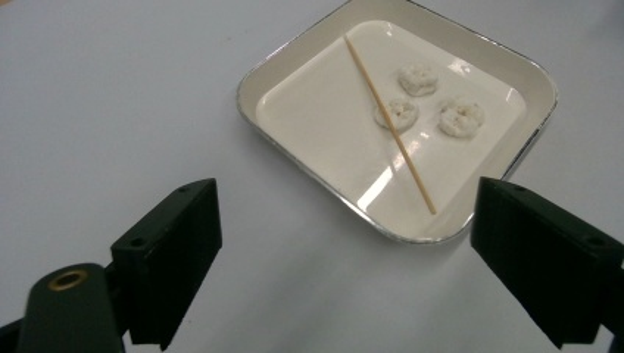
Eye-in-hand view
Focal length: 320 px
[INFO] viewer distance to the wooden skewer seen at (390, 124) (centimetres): 19.1
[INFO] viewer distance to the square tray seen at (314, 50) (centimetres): 22.3
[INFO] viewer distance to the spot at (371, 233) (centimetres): 16.6
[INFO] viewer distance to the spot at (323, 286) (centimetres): 15.4
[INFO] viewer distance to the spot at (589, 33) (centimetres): 23.4
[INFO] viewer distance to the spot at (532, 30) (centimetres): 23.8
